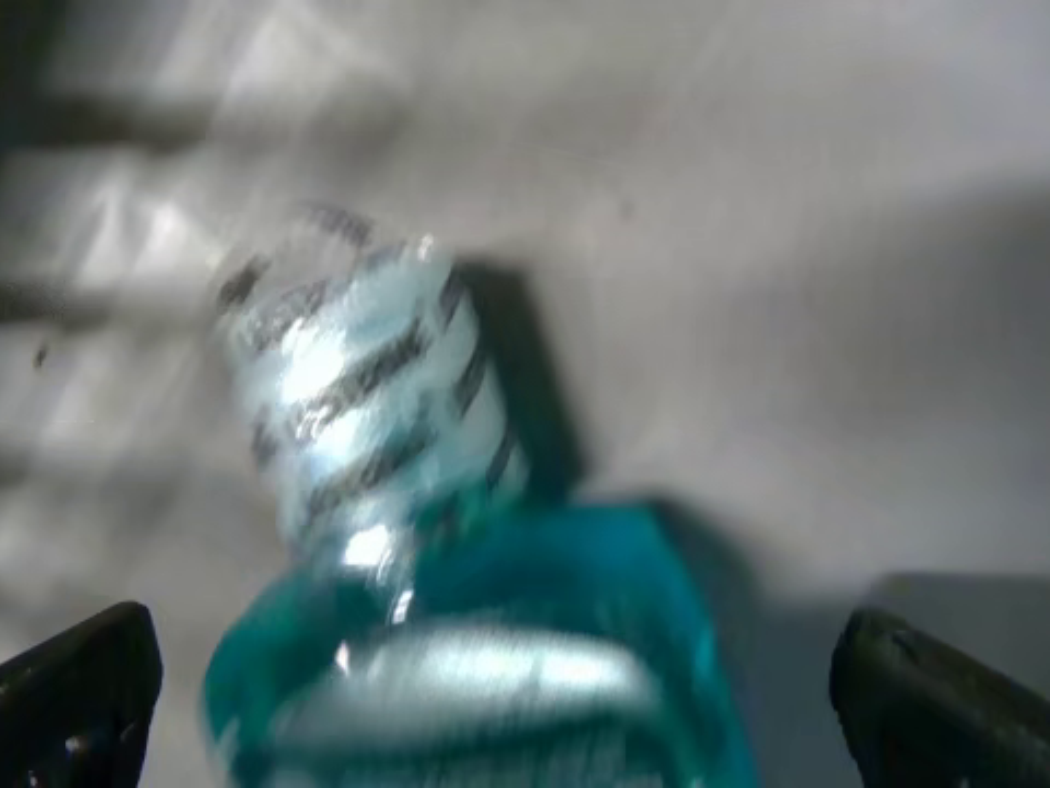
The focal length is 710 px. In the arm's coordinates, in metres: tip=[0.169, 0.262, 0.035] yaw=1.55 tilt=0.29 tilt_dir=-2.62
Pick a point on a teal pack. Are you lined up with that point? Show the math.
Teal pack: pixel (628, 655)
Going straight down, the gripper lands at: (483, 647)
Gap right in the image ≈ 0.018 m
Gap up in the image ≈ 0.007 m
Image right, in the arm's axes = (cos(yaw), sin(yaw)) = (cos(1.55), sin(1.55)) = (0.021, 1.000)
Image up, in the arm's axes = (-sin(yaw), cos(yaw)) = (-1.000, 0.021)
Move = gap right × image right + gap up × image up = 0.018 × (0.021, 1.000) + 0.007 × (-1.000, 0.021) = (-0.007, 0.018) m
New position = tip + move = (0.169, 0.262) + (-0.007, 0.018) = (0.162, 0.280) m
Length of the move = √((-0.007)² + 0.018²) = 0.019 m
Lined up (within 0.02 m)? 0.019 < 0.02, so yes
